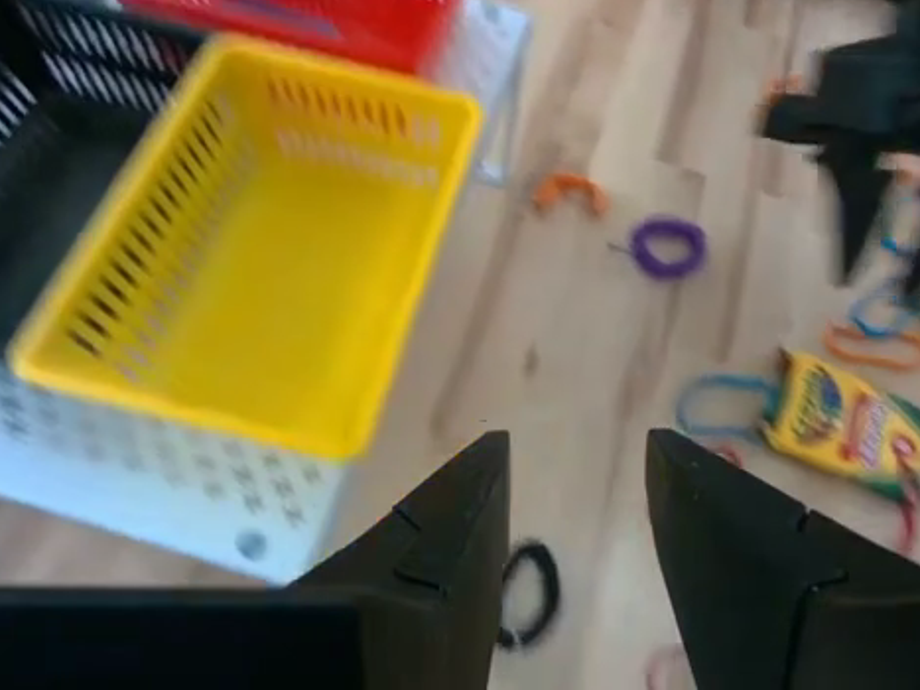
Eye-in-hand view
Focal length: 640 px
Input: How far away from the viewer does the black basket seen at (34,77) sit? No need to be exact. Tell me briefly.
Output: 29 cm or so.
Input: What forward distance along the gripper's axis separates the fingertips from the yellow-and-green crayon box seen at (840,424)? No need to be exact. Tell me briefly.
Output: 27 cm along the approach axis.
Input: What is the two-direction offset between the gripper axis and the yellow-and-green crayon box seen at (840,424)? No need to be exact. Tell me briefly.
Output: Shift 19 cm to the right and 13 cm down.
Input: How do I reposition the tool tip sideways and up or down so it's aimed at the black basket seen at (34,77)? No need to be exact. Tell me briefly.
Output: Go 23 cm to the left and 7 cm up.
